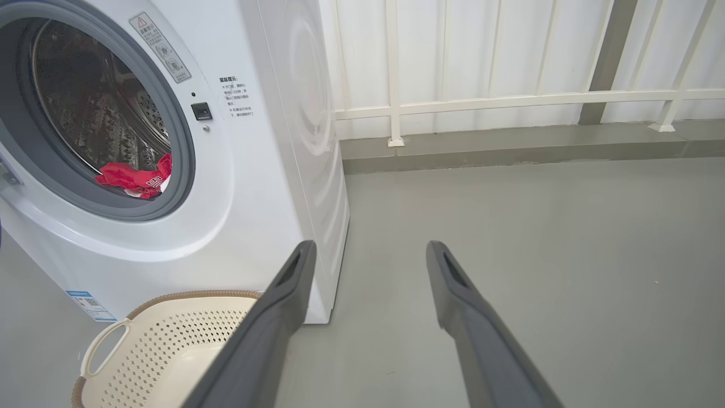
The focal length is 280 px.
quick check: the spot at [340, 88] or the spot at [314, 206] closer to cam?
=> The spot at [314, 206]
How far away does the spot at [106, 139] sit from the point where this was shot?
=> Roughly 54.7 centimetres
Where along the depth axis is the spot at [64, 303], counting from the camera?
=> Roughly 72.3 centimetres
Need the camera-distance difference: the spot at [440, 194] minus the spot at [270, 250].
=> Roughly 47.7 centimetres
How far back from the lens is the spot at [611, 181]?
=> Roughly 85.4 centimetres
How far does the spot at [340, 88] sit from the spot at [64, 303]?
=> Roughly 109.8 centimetres
